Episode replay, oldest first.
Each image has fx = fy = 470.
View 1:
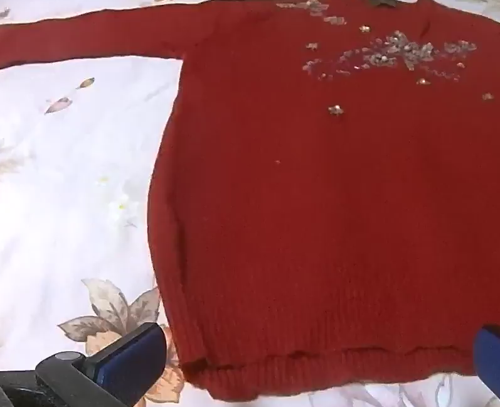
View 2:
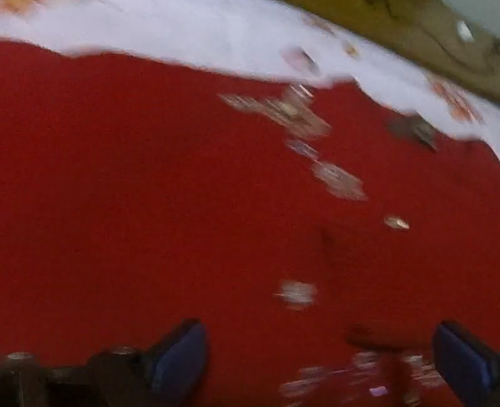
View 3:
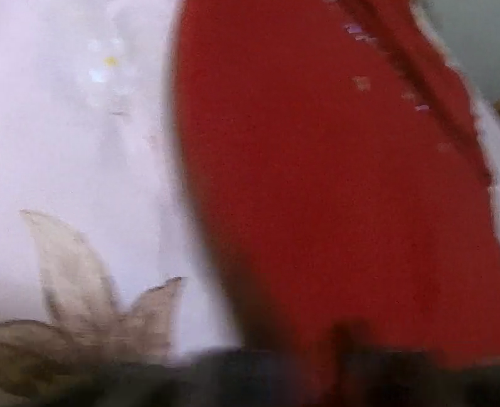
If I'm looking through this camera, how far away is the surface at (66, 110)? 133 mm
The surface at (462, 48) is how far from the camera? 1436 mm
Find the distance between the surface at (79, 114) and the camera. 137 mm
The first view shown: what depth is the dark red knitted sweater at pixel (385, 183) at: 306 mm
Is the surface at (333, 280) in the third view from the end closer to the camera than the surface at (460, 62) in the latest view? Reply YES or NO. YES
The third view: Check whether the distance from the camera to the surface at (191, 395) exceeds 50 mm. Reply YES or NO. YES
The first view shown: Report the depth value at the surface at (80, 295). 250 mm
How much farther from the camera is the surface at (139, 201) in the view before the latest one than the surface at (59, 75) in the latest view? 58 mm
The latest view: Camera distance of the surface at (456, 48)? 1445 mm
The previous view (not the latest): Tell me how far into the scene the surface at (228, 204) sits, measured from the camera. 212 mm
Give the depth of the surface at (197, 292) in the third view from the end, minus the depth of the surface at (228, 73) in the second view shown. -46 mm
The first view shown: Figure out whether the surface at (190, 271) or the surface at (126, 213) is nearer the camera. the surface at (190, 271)
